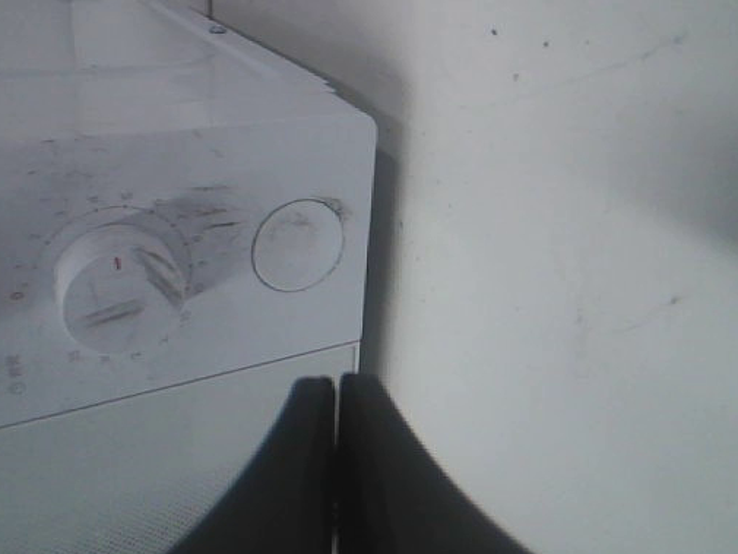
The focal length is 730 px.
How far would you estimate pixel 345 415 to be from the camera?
10.2cm

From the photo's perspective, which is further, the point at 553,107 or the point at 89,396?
the point at 89,396

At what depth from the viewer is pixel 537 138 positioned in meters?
0.206

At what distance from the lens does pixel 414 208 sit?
270 millimetres

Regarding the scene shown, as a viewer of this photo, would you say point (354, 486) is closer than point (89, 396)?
Yes

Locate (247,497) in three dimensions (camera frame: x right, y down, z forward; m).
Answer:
(-0.013, 0.024, 0.081)

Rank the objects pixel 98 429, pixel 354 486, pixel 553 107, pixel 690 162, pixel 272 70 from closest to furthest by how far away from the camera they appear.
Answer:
pixel 354 486 → pixel 690 162 → pixel 553 107 → pixel 98 429 → pixel 272 70

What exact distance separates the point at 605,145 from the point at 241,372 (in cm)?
14.9

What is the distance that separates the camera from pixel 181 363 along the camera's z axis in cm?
25.2

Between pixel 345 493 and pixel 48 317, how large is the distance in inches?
6.16

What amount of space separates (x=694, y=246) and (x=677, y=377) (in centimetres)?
3.2

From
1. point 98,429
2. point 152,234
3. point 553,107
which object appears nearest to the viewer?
point 553,107

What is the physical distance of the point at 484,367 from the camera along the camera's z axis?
0.810 feet

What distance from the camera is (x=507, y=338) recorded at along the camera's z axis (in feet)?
0.766

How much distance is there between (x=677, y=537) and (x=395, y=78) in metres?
0.172

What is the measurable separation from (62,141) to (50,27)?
177 mm

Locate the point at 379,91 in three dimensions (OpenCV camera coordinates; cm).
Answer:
(0.4, -7.2, 28.1)

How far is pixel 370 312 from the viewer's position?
1.037 ft

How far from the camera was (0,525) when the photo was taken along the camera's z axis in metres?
0.246

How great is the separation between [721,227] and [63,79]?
21.5 cm

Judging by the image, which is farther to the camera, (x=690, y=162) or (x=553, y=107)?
(x=553, y=107)

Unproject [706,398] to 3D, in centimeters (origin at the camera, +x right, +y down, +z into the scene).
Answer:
(7.6, 2.7, 17.2)

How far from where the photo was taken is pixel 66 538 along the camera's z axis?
0.262m
